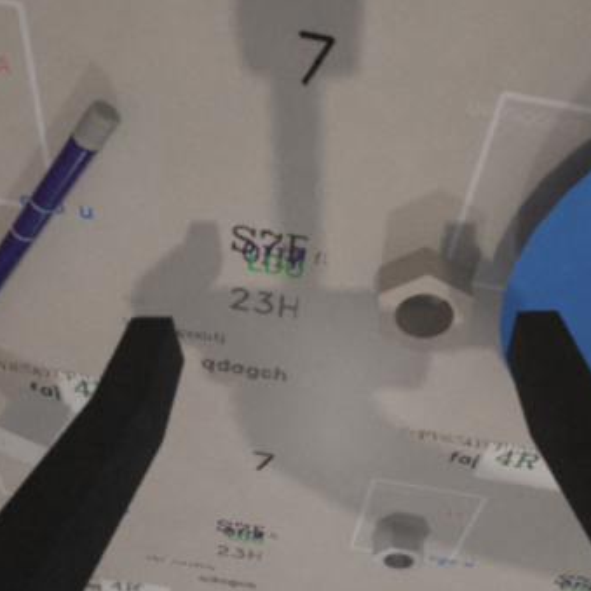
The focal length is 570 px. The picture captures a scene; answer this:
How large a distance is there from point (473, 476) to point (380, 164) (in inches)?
6.91

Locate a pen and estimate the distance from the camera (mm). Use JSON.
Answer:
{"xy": [35, 215], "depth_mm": 206}

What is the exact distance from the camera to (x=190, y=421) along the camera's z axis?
0.282 meters

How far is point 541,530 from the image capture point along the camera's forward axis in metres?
0.304

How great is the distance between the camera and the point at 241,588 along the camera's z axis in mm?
388

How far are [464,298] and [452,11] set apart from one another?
0.296 ft

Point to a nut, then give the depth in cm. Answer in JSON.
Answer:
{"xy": [429, 319], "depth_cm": 21.3}

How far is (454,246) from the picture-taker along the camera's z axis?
0.200 metres

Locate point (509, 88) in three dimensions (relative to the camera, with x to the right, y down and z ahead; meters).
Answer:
(0.063, -0.061, 0.163)

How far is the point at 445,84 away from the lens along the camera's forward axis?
16.5cm

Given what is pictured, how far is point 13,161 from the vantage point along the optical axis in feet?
0.669

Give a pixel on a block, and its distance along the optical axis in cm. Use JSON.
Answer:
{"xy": [27, 426], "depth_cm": 27.1}

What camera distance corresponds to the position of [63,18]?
0.559ft

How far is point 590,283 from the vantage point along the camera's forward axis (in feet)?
0.642

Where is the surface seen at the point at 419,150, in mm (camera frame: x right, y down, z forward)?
(40, -46, 179)
